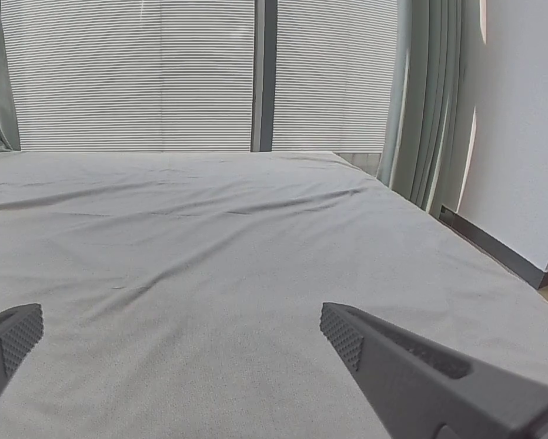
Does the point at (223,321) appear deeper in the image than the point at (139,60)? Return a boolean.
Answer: False
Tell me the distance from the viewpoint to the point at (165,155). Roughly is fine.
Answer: 1324 mm.
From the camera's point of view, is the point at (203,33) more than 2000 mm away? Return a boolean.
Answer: False
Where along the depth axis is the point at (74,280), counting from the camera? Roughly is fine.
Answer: 501 mm.
